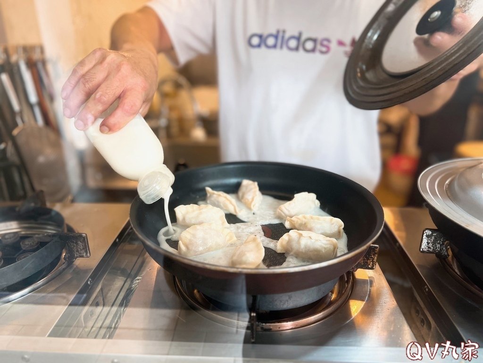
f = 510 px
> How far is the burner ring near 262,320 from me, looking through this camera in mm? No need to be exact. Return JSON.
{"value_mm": 519}
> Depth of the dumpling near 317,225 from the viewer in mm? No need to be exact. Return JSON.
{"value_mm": 589}
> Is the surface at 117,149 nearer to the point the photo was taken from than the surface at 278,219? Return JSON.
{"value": true}
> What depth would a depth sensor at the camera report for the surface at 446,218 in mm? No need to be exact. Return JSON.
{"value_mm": 519}
